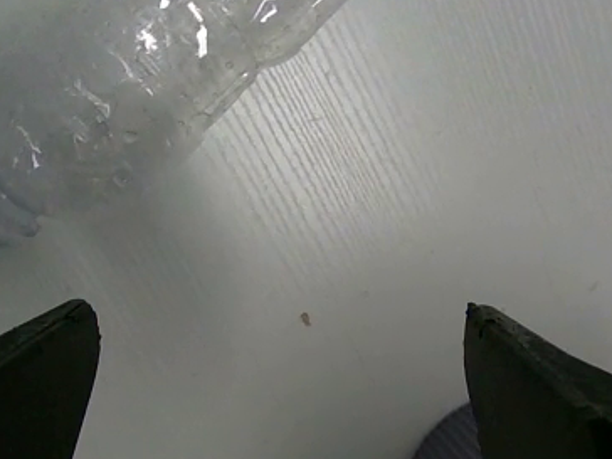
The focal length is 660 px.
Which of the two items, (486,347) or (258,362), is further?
(258,362)

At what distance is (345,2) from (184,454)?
0.679 ft

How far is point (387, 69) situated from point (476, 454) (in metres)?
0.188

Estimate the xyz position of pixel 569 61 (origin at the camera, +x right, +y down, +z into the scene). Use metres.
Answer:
(0.119, -0.076, 0.300)

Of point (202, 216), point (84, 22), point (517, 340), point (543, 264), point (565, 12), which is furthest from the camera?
point (543, 264)

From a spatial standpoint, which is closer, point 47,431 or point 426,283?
point 47,431

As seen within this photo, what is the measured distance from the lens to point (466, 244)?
1.014 ft

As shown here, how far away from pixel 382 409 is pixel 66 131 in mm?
195

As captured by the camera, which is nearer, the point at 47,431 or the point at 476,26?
the point at 47,431

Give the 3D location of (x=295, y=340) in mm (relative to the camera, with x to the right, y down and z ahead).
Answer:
(-5, 50, 296)

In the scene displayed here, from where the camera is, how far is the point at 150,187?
0.261 meters

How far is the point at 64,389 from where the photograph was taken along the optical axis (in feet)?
0.422

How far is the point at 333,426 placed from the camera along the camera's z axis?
0.314m

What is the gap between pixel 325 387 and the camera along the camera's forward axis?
307mm

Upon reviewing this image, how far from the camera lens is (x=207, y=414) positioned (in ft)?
0.962

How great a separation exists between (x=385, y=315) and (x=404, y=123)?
3.47 inches

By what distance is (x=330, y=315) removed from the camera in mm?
298

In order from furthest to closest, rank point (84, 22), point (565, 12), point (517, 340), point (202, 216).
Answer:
1. point (565, 12)
2. point (202, 216)
3. point (84, 22)
4. point (517, 340)

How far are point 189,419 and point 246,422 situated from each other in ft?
0.087

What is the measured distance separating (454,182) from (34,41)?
0.182 meters

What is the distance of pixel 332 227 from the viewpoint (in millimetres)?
288

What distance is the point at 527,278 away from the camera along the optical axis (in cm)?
32.4

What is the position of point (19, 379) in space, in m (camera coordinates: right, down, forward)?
(-0.048, 0.025, 0.108)
